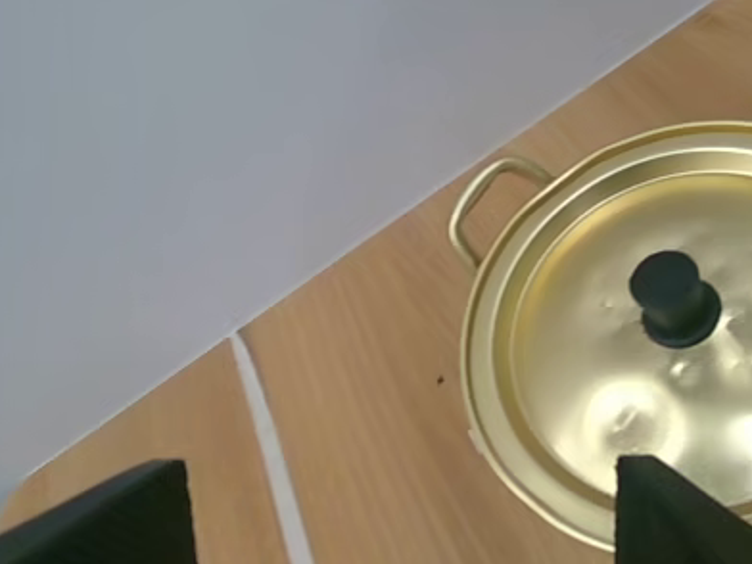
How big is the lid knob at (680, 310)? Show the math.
Real size ≈ 3.4 cm
Endpoints: (658, 252), (693, 343)
Size in the image = √((693 - 658)² + (343 - 252)²) = 97 px
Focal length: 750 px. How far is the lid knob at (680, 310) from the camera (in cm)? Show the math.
Depth = focal length × real size / size in the image = 750 × 3.4 / 97 = 26.3 cm
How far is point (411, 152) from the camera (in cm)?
42.6
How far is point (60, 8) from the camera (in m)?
0.298
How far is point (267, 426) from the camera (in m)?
0.425
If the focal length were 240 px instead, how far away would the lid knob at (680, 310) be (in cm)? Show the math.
Depth = focal length × real size / size in the image = 240 × 3.4 / 97 = 8.4 cm
